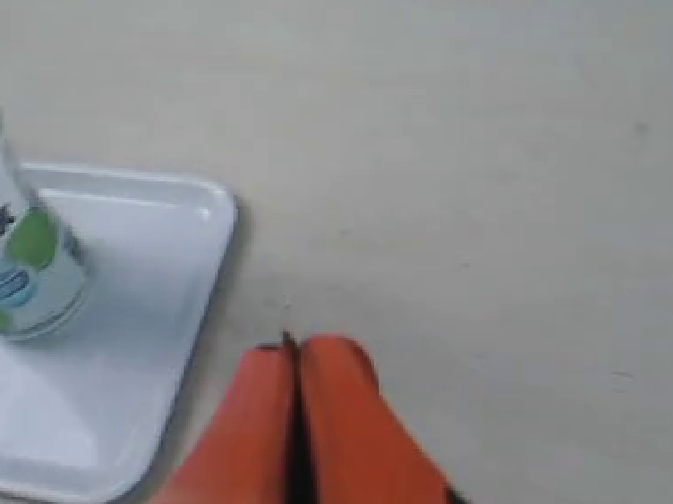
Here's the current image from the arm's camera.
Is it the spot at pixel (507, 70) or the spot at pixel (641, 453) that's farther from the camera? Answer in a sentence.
Measured from the camera, the farther of the spot at pixel (507, 70) and the spot at pixel (641, 453) is the spot at pixel (507, 70).
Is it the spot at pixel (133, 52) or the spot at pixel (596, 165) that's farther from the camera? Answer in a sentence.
Measured from the camera, the farther of the spot at pixel (133, 52) and the spot at pixel (596, 165) is the spot at pixel (133, 52).
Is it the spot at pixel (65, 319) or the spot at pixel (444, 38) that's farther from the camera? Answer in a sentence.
Measured from the camera, the farther of the spot at pixel (65, 319) and the spot at pixel (444, 38) is the spot at pixel (444, 38).
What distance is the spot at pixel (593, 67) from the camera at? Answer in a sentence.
In this image, the depth of the spot at pixel (593, 67) is roughly 57.6 cm.
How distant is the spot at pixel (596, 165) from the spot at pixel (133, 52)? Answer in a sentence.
The Euclidean distance from the spot at pixel (133, 52) to the spot at pixel (596, 165) measures 33.3 cm.
